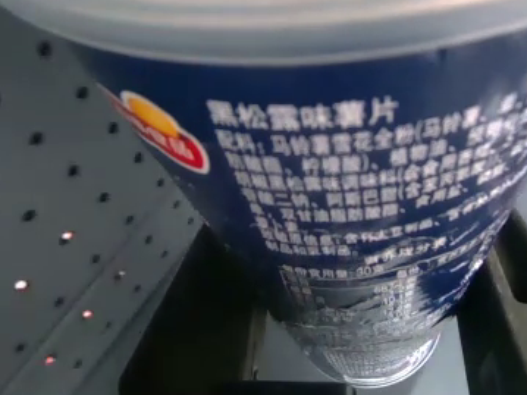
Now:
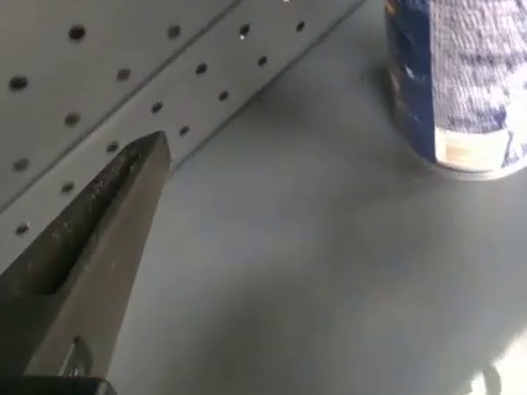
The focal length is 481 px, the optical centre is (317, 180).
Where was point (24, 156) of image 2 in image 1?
[23, 339]
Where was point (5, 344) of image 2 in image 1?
on the gripper
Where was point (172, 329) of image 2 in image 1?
out of view
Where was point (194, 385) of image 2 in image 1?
out of view
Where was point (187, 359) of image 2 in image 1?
out of view
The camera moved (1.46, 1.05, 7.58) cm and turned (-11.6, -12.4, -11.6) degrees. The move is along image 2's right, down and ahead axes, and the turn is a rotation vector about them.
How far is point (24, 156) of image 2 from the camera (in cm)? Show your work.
In image 1: (23, 339)
Lens distortion: small
With the camera's turn undone = (23, 339) rotated by (11.6, 12.4, 11.6) degrees = (145, 183)
Shift in x = 145 − 24 = 121 px
Pixels from centre = 145 − 317 = -172 px
Depth = (focal length × move right − pixels from centre × move ahead) / shift = (481 × 1.46 − (-172) × 7.58) / 121 = (702.26 − (-1303.76)) / 121 = 2006.02 / 121 = 16.6 cm
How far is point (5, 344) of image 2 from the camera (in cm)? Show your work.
In image 1: it moves with the camera, so can't triangulate
Depth ≈ 6.9 cm
